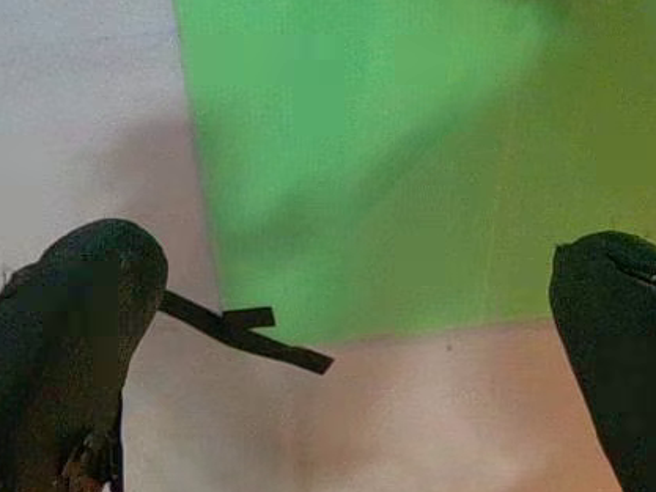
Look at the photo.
What is the depth value of the spot at pixel (125, 30)? Round it. Use a full sentence.
In camera coordinates, the spot at pixel (125, 30) has a depth of 27 centimetres.
How far is the spot at pixel (530, 24) from me, looking through this camera? Round it. Use a full sentence.
Relative to the camera, the spot at pixel (530, 24) sits at a depth of 30 centimetres.
does the spot at pixel (494, 142) exceed 20 centimetres in distance from the camera
yes
What's the z-distance of the spot at pixel (428, 189) from the camera? Round it. Use a full sentence.
The z-distance from the camera to the spot at pixel (428, 189) is 34 centimetres.
What's the distance to the spot at pixel (431, 33) from the camera position? Round it. Use a full sentence.
Along the camera's viewing axis, the spot at pixel (431, 33) is 29 centimetres out.
How far do you reckon the spot at pixel (530, 24) is from the spot at pixel (125, 30)? Round it. Use a full sentence.
The spot at pixel (530, 24) and the spot at pixel (125, 30) sit about 18 centimetres from each other.
